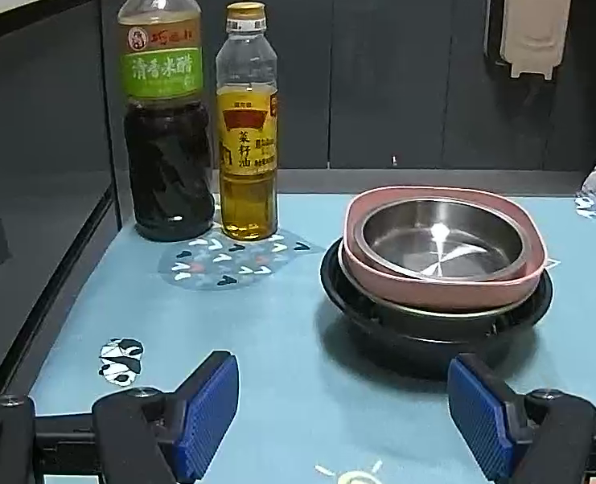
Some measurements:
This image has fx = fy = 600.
What distance separates the dark vinegar bottle at pixel (167, 105) from the camera in m? Leave out the unit.
0.480
camera to the steel bowl at pixel (439, 240) distance pls
(Unit: m) Leave out the unit.
0.433
How far does the camera sit from the yellow oil bottle at pixel (248, 125) in m? Leave out the unit.
0.489
Say the depth of the blue table at pixel (276, 371). (Unit: m) Leave out the unit.
0.386
Could you estimate how far the black bowl at pixel (433, 348) is from the camera in m? Leave out the unit.
0.349
Looking at this photo, what's the depth of the pink square bowl at pixel (448, 286) in m? Leave out the unit.
0.339
